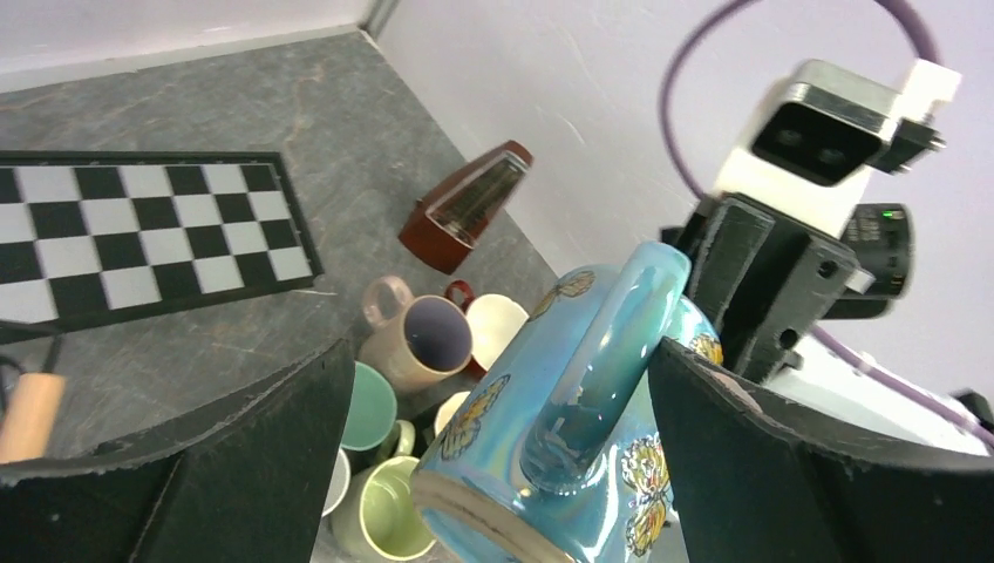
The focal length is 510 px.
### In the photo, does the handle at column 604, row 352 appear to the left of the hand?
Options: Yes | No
No

